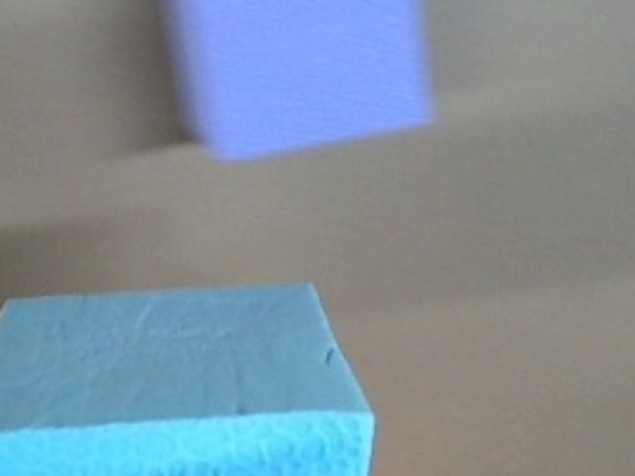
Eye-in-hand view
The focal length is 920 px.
> How far into the scene is the surface at (110, 301), counting from the camera?
Approx. 16.8 centimetres
> Find which of the surface at (233, 354) and the surface at (280, 420) lies farther from the camera.
The surface at (233, 354)
> camera to the surface at (574, 195) distance pls
Approx. 34.1 centimetres
> If I'm looking through this camera, how far away is the surface at (612, 410)?
Approx. 37.6 centimetres
> What is the distance between the camera and the surface at (340, 219)?
Approx. 32.1 centimetres
